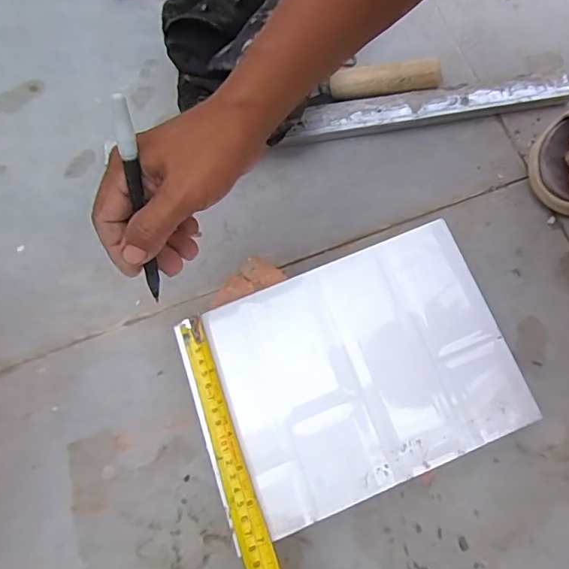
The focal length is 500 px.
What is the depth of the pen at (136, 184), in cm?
32.3
